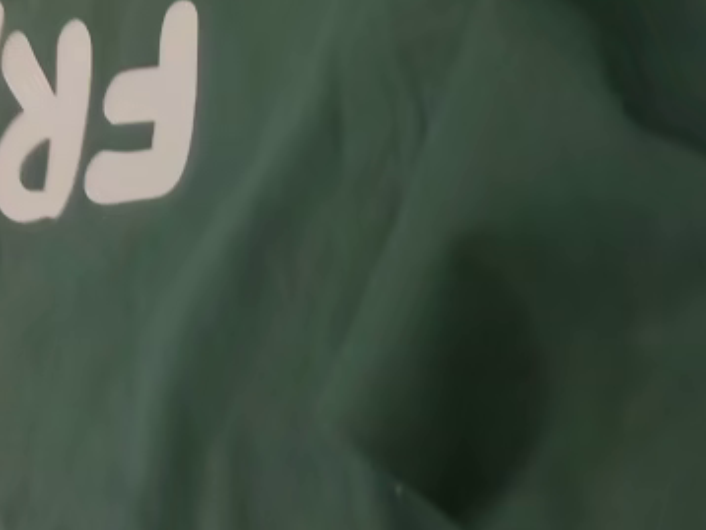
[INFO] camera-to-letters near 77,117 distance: 31.1 centimeters
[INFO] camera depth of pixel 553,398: 21.1 centimeters
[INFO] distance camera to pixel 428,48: 24.0 centimeters
